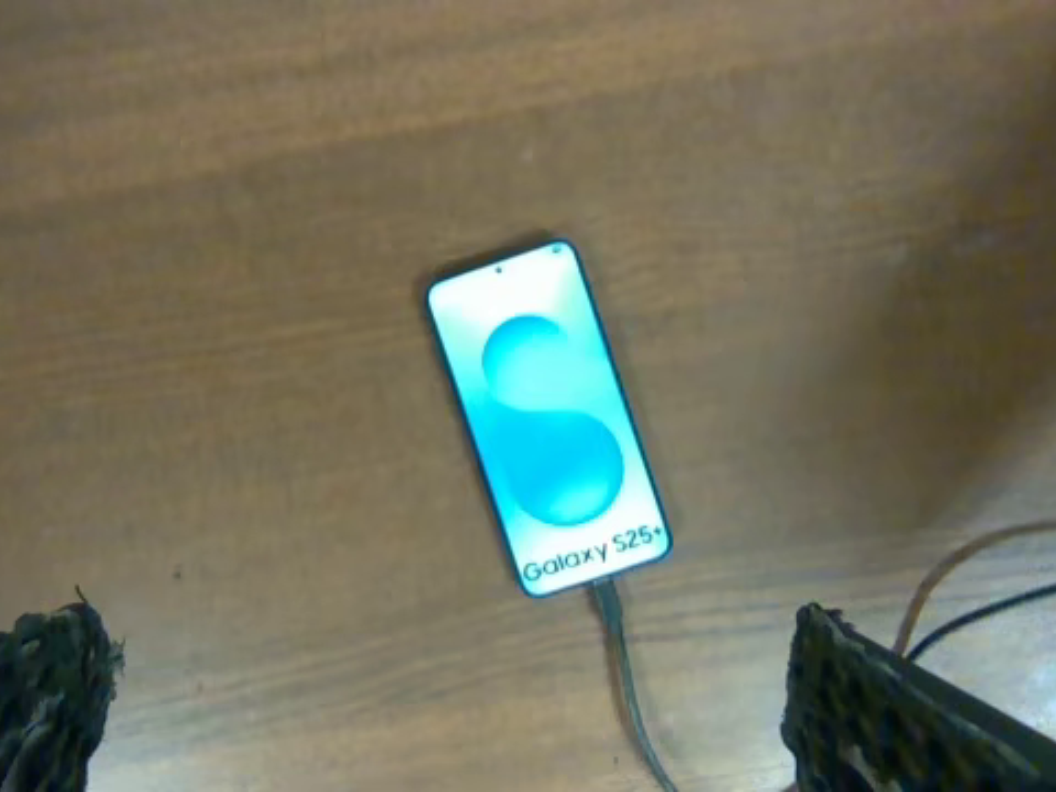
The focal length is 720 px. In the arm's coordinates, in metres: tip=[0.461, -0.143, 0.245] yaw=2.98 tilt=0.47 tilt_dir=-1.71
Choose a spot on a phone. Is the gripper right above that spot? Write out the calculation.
Phone: at (513, 311)
Going straight down, the gripper lands at: (467, 476)
Error right in the picture ≈ 0.021 m
Error up in the picture ≈ 0.079 m
Picture right, in the arm's axes = (cos(yaw), sin(yaw)) = (cos(2.98), sin(2.98)) = (-0.987, 0.161)
Picture up, in the arm's axes = (-sin(yaw), cos(yaw)) = (-0.161, -0.987)
Move = error right × picture right + error up × picture up = 0.021 × (-0.987, 0.161) + 0.079 × (-0.161, -0.987) = (-0.033, -0.075) m
Goal = tip + move = (0.461, -0.143) + (-0.033, -0.075) = (0.428, -0.218) m
Length of the move = √((-0.033)² + (-0.075)²) = 0.082 m
Lined up (within 0.02 m)? 0.082 ≥ 0.02, so no
